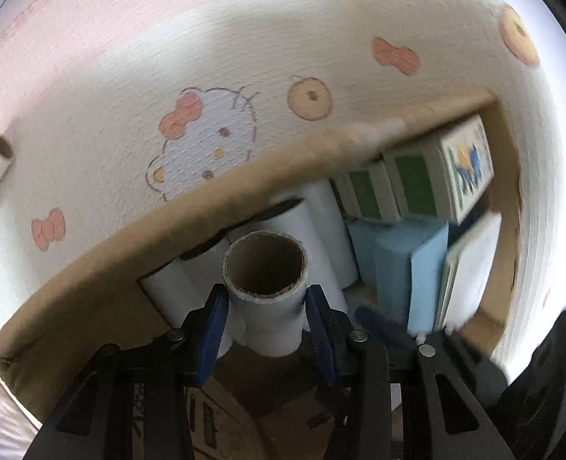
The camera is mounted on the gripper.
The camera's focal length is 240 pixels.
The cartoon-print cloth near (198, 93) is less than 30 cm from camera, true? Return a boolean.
True
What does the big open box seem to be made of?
Cardboard
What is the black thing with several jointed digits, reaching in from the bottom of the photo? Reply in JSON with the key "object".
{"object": "robot hand"}
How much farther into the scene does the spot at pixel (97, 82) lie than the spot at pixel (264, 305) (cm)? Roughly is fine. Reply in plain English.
Along the optical axis, the spot at pixel (97, 82) is offset behind the spot at pixel (264, 305) by 5 cm.
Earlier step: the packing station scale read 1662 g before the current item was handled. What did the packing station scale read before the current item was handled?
1662 g
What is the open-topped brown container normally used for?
Holding or storing items
